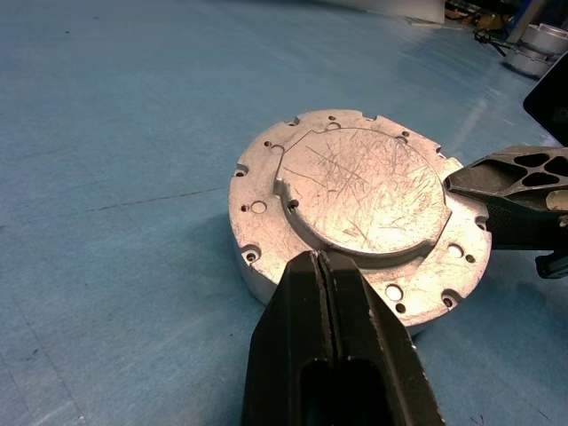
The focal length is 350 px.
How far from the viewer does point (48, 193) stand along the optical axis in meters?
0.144

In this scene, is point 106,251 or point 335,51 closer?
point 106,251

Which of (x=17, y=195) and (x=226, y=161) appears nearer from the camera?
(x=17, y=195)

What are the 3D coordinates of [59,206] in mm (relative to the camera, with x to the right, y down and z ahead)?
(-91, -4, 141)

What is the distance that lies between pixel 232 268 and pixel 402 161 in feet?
0.257

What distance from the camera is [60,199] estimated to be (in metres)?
0.144

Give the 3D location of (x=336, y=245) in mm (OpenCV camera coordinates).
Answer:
(16, 9, 106)

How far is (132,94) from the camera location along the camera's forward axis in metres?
0.219

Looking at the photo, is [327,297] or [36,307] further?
[36,307]

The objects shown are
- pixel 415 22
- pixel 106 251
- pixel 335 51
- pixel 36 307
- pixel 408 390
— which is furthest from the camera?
pixel 415 22

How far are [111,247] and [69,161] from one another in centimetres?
5.6

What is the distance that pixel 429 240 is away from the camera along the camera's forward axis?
4.39 inches

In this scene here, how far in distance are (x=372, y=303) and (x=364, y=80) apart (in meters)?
0.351

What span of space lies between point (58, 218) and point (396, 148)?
134mm

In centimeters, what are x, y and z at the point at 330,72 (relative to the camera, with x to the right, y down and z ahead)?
(4.9, -15.0, 36.3)

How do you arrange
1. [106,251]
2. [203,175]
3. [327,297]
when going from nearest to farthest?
[327,297], [106,251], [203,175]

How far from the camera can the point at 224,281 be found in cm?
13.8

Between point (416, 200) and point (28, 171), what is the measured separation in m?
0.159

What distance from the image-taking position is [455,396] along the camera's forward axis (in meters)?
0.130

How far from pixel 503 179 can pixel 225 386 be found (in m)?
0.131

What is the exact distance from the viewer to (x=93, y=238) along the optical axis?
0.443 ft

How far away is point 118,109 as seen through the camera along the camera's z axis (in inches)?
8.01

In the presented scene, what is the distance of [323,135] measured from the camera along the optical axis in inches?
5.13
